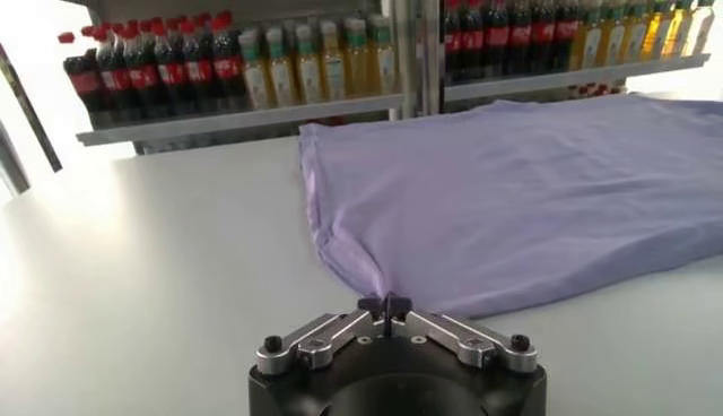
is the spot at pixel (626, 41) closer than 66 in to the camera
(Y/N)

Y

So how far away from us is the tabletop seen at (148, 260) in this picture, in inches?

12.0 in

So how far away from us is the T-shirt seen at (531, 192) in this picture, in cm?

35.0 cm

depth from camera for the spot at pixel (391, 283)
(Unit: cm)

25.3 cm

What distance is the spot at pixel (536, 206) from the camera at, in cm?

32.7 cm

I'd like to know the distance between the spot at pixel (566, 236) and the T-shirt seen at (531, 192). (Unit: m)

0.078 m

